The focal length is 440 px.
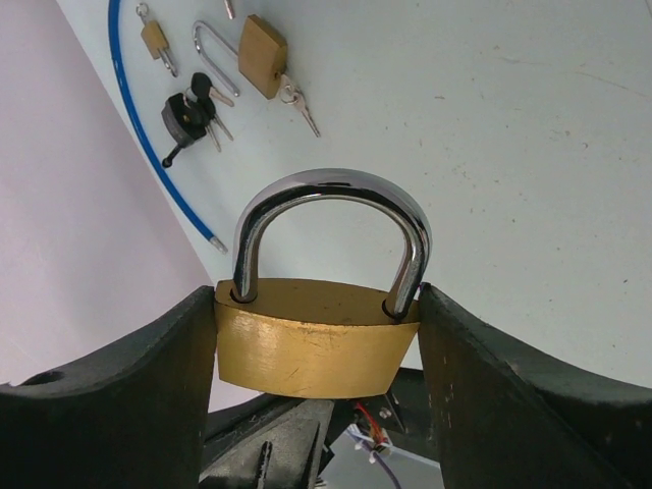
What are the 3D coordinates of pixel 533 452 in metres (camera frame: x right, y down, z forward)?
(0.032, 0.032, 0.067)

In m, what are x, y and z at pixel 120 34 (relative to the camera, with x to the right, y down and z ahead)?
(-0.269, -0.275, 0.566)

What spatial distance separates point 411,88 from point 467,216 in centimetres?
10.1

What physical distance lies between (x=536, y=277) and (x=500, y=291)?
0.112 ft

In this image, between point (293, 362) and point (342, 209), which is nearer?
point (293, 362)

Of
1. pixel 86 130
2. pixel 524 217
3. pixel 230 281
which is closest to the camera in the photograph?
pixel 230 281

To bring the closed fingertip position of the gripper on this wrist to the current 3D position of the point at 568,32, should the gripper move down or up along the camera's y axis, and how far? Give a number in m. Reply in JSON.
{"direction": "up", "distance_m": 0.128}

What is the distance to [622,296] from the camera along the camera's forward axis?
0.898 feet

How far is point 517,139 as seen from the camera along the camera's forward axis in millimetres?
273

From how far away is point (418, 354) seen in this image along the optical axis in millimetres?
447

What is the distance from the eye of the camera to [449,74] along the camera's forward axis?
0.284 metres

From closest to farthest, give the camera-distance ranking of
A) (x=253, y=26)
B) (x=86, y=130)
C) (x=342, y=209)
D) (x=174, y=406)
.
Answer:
(x=174, y=406)
(x=253, y=26)
(x=342, y=209)
(x=86, y=130)

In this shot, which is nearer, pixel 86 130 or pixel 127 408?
pixel 127 408

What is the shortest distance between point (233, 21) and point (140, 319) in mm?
532

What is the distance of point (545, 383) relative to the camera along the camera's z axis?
0.230 ft

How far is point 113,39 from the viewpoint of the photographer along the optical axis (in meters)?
0.574

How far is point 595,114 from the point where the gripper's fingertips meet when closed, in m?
0.193

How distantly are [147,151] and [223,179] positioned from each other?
0.618 ft

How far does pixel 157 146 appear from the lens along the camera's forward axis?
0.649 metres

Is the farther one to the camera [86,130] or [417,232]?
[86,130]

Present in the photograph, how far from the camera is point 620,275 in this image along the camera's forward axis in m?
0.269

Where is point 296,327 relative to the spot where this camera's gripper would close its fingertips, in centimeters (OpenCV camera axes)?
(-0.6, 0.6, -2.4)

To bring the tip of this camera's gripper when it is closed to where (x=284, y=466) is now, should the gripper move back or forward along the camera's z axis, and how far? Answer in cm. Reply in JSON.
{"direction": "forward", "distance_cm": 4.4}

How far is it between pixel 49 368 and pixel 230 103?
50.6 centimetres

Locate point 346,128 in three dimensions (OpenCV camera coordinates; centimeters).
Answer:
(1.7, -9.7, 36.9)

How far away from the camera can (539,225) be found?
290mm
